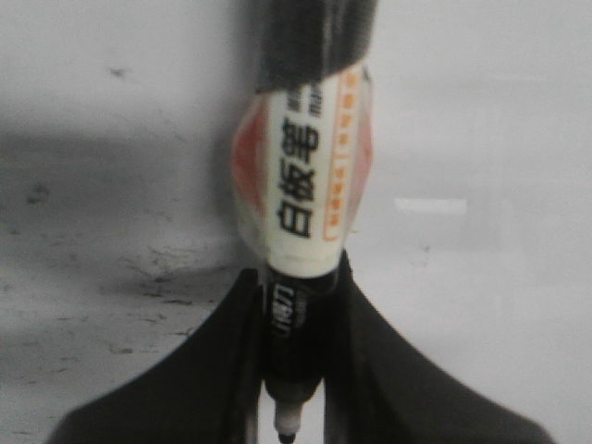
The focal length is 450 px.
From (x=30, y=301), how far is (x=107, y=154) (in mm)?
63

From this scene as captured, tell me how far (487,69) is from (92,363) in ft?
0.501

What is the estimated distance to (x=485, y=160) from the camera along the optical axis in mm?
108

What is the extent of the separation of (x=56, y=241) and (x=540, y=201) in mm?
127

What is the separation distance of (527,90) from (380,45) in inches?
1.33

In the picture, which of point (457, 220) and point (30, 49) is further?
point (457, 220)

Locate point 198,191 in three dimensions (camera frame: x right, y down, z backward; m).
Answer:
(-0.024, -0.002, -0.112)

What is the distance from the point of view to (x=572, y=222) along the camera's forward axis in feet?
0.401

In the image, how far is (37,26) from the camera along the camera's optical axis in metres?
0.086

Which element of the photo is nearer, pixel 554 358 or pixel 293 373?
pixel 293 373

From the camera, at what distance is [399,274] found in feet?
0.440

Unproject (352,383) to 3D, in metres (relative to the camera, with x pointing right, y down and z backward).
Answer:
(0.009, 0.031, -0.077)

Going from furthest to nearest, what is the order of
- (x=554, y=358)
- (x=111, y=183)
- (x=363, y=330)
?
(x=554, y=358) → (x=111, y=183) → (x=363, y=330)

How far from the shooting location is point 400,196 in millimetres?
115

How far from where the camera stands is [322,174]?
8.5 centimetres

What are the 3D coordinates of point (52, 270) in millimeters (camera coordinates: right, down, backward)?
(-68, 19, -128)

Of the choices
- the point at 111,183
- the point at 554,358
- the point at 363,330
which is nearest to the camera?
the point at 363,330

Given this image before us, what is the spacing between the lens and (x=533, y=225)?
0.123 metres

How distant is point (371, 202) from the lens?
0.116 meters

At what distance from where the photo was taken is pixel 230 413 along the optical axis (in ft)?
0.215

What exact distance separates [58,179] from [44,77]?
26 mm

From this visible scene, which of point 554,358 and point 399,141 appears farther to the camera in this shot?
point 554,358

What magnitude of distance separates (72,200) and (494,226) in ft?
0.357
